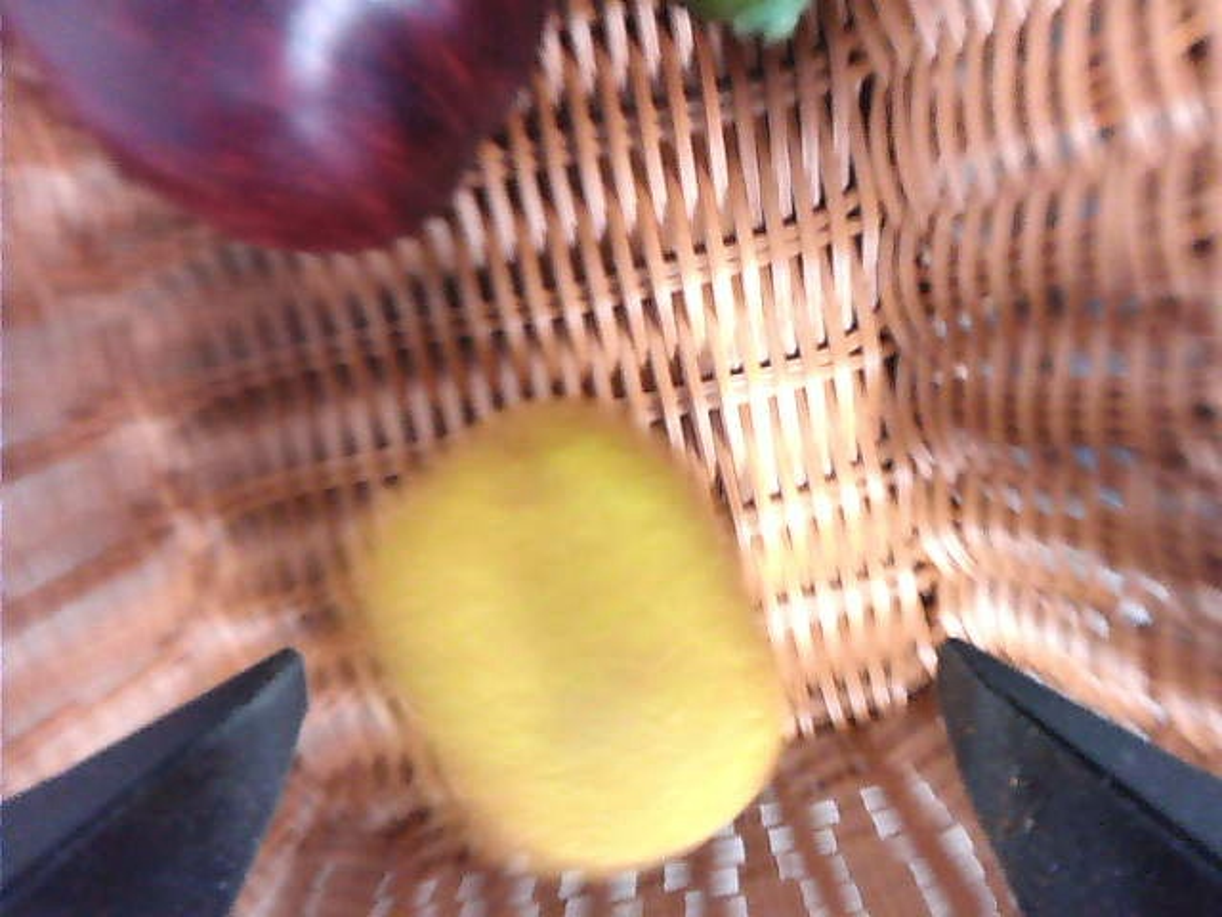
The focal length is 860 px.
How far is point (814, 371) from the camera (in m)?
0.155
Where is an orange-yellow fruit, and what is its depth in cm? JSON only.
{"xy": [575, 640], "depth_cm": 11.6}
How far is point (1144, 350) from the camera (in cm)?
10.7
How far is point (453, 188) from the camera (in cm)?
12.3
